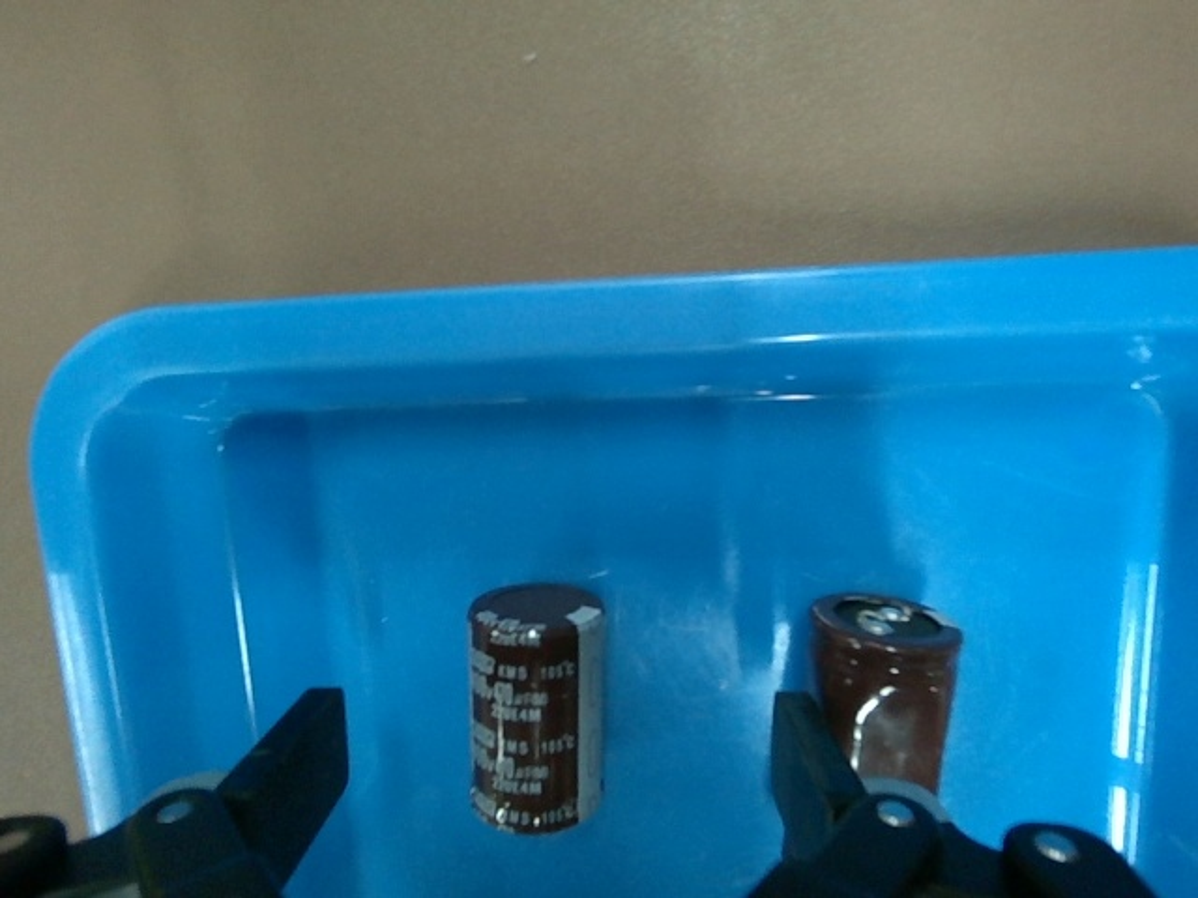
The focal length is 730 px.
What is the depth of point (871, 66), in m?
0.149
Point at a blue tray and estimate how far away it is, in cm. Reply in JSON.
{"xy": [285, 491], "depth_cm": 17.7}
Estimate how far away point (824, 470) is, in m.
0.161
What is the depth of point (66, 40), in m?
0.169
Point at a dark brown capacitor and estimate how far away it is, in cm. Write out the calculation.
Pixel: (884, 653)
Opposite edges: (816, 679), (951, 701)
Apparent span = sqrt((951 - 816)^2 + (701 - 679)^2) = 137 px
True span: about 2.7 cm
Distance = focal length * true span / apparent span = 730 * 2.7 / 137 = 14.4 cm
